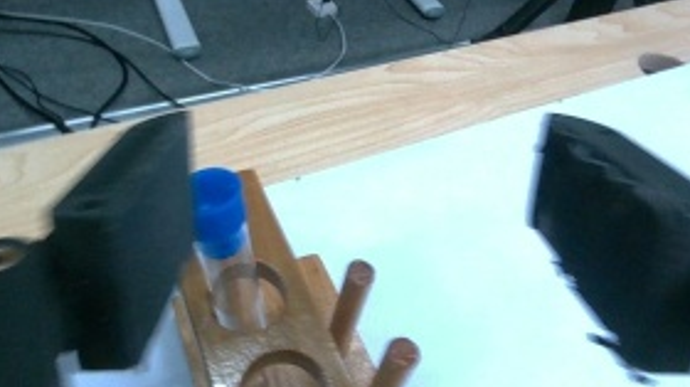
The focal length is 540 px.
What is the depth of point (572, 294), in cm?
26.3
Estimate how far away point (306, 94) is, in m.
0.383
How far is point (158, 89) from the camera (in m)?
1.274
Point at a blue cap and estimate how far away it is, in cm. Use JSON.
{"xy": [218, 210], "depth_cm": 12.9}
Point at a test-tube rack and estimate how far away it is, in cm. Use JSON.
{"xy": [306, 356], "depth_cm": 14.3}
